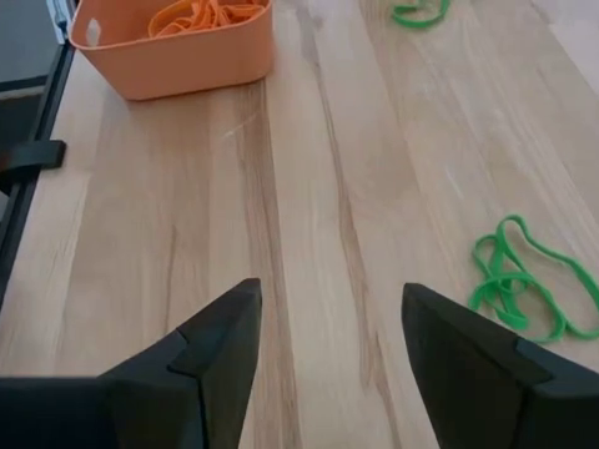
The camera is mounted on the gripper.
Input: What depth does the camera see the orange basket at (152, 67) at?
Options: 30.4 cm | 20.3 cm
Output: 30.4 cm
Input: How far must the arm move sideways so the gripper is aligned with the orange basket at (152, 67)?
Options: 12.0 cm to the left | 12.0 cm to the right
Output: 12.0 cm to the left
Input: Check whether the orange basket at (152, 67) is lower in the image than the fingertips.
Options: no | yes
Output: no
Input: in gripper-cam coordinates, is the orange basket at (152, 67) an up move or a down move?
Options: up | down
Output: up
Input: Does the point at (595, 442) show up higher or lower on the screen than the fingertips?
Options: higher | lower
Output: lower
